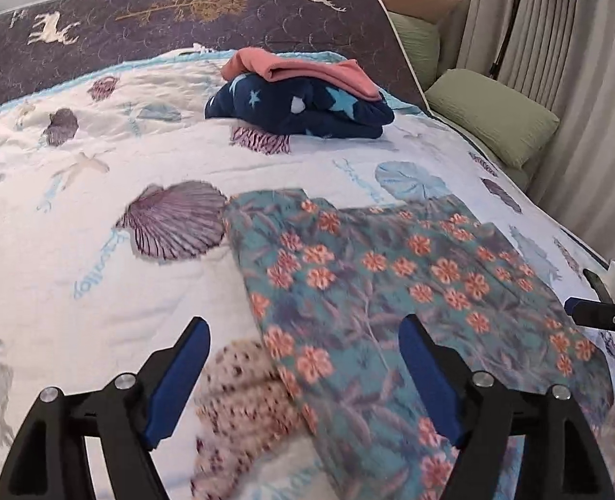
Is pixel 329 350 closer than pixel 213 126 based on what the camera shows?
Yes

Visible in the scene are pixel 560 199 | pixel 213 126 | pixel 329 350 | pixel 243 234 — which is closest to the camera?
pixel 329 350

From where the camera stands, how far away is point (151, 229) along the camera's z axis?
0.24 m

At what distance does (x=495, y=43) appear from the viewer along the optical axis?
0.91 meters

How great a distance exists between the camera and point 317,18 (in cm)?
82.9

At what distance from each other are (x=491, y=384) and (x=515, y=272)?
17.2cm

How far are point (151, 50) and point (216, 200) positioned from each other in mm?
749

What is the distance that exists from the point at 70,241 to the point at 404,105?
92.6 cm

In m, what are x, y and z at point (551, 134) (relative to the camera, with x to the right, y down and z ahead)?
(0.848, -0.392, 0.726)

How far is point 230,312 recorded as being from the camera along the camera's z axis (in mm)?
192

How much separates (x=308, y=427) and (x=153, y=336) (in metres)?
0.11

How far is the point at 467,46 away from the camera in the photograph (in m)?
1.03

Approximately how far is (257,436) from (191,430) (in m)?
0.04

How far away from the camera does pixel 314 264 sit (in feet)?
0.72

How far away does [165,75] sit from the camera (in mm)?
591

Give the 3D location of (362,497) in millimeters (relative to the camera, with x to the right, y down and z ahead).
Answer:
(27, 120, 107)

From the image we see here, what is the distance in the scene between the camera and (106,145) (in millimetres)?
375

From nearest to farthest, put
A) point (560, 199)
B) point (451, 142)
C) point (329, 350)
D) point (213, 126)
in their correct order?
point (329, 350) < point (213, 126) < point (451, 142) < point (560, 199)

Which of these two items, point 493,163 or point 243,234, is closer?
point 243,234

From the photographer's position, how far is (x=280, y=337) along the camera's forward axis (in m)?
0.17

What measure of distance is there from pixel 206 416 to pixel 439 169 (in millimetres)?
427

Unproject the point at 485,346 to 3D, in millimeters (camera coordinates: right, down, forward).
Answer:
(113, 62, 160)

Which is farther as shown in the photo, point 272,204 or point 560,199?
point 560,199
